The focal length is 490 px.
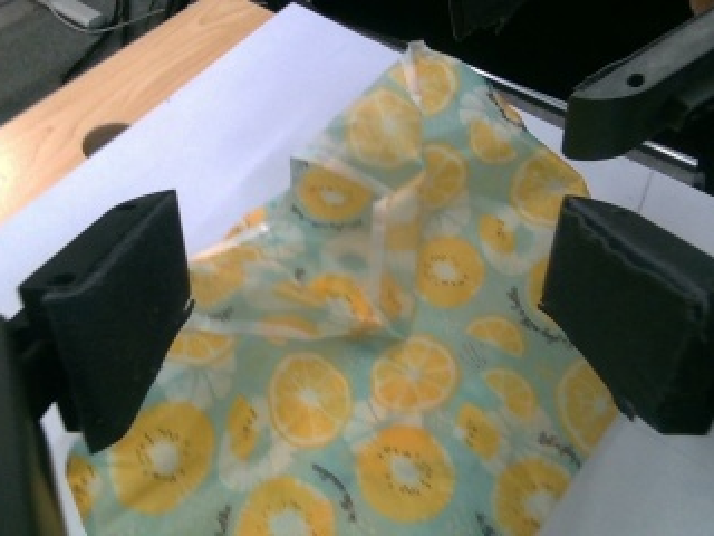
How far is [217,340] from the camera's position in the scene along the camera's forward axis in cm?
23.9

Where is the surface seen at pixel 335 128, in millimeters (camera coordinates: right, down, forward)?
(-13, -83, 286)

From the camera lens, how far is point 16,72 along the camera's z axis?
4.131 ft

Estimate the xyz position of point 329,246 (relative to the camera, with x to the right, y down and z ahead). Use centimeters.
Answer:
(-1.7, -1.3, 29.6)

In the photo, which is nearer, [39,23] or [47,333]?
[47,333]

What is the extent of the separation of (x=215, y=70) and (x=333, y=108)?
0.376 feet

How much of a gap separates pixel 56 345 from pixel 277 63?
1.436 feet

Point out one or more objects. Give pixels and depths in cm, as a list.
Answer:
- cloth [387, 369]: 28.6 cm
- desk [195, 123]: 39.4 cm

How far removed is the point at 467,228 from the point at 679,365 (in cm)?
24.3

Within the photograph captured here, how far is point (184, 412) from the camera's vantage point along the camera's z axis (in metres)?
0.22

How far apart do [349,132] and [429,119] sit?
0.175ft

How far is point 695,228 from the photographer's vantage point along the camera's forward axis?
0.41 meters

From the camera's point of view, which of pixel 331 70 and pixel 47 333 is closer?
pixel 47 333

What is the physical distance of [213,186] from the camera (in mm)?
364

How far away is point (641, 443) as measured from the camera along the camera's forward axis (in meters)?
0.31

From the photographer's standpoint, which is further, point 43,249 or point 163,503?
point 43,249

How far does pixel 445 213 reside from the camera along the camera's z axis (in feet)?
1.04

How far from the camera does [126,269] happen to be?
0.08 metres
